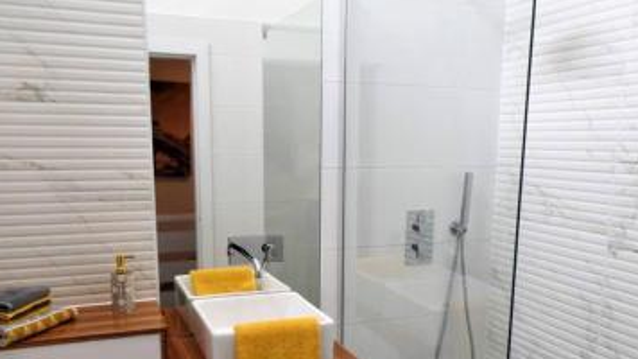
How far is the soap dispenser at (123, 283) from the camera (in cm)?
183.4
